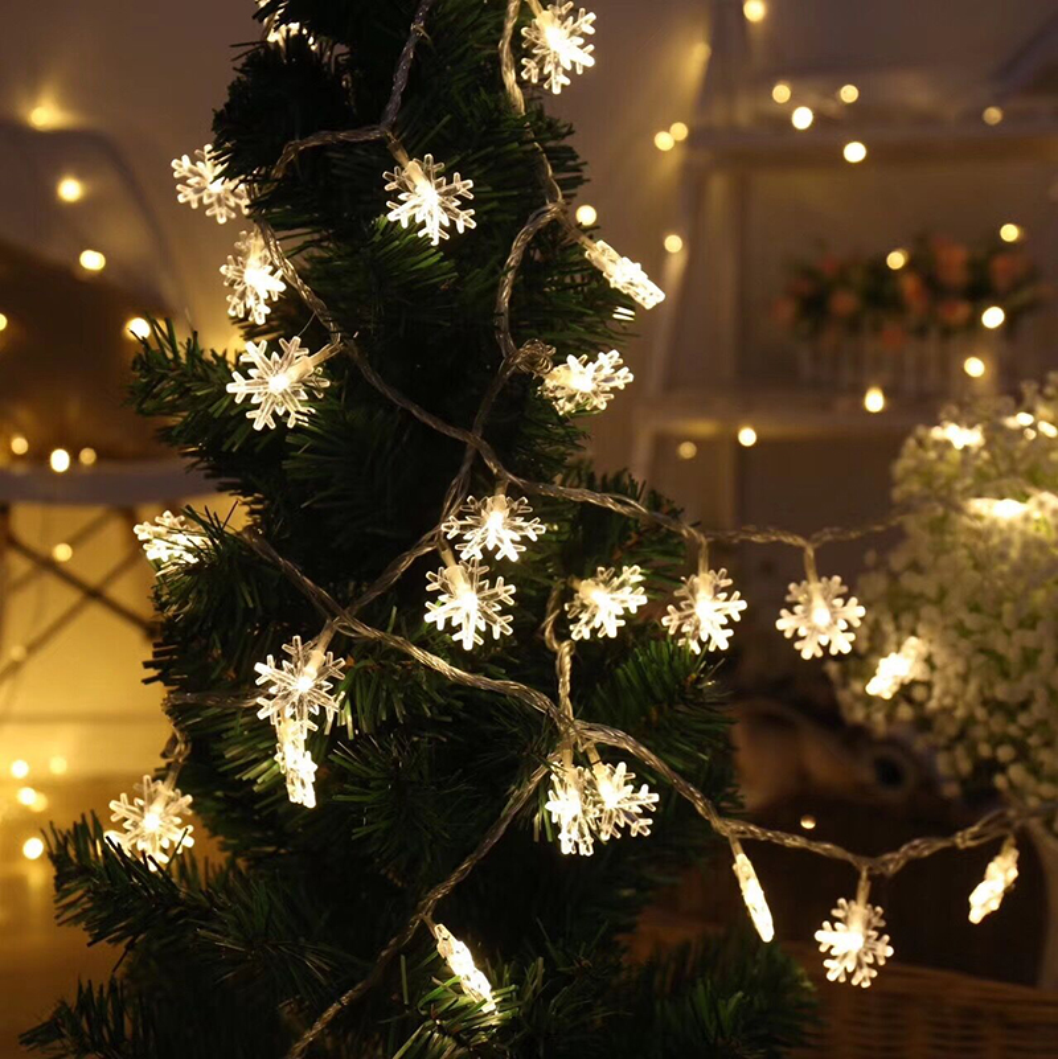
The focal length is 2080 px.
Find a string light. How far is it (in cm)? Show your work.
Position in the image: (279, 382)
Endpoints: (237, 403), (333, 351)
Apparent size = √((333 − 237)² + (403 − 351)²) = 109 px
Real size ≈ 4.7 cm
Distance from the camera = focal length × real size / apparent size = 2080 × 4.7 / 109 = 89.7 cm
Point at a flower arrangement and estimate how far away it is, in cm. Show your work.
Position in the image: (909, 291)
Endpoints: (774, 307), (1038, 278)
Apparent size = √((1038 − 774)² + (307 − 278)²) = 266 px
Real size ≈ 26.8 cm
Distance from the camera = focal length × real size / apparent size = 2080 × 26.8 / 266 = 209.6 cm
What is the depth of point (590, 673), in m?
0.997
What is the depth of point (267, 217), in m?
0.936
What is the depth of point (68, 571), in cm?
141.3
